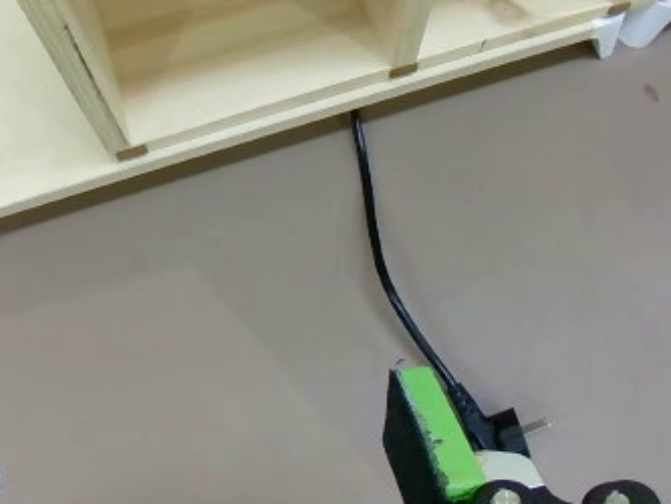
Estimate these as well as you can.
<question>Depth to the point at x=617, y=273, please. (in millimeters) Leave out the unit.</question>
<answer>521</answer>
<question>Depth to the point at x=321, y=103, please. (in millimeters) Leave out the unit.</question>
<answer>484</answer>
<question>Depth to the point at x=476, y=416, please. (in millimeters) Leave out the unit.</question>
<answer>472</answer>
